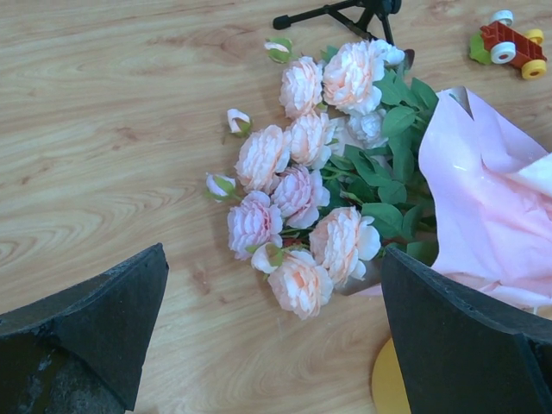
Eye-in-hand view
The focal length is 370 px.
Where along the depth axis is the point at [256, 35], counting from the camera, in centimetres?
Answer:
The estimated depth of the point at [256, 35] from the camera is 47.0 cm.
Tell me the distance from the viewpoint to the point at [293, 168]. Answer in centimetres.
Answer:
The camera sees the point at [293, 168] at a depth of 37.7 cm.
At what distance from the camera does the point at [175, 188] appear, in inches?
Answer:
The depth of the point at [175, 188] is 16.1 in.
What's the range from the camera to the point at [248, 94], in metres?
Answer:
The point at [248, 94] has a depth from the camera of 0.449 m.
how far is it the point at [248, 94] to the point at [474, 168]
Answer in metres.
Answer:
The Euclidean distance from the point at [248, 94] to the point at [474, 168] measures 0.269 m.
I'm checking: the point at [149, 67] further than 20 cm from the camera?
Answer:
yes
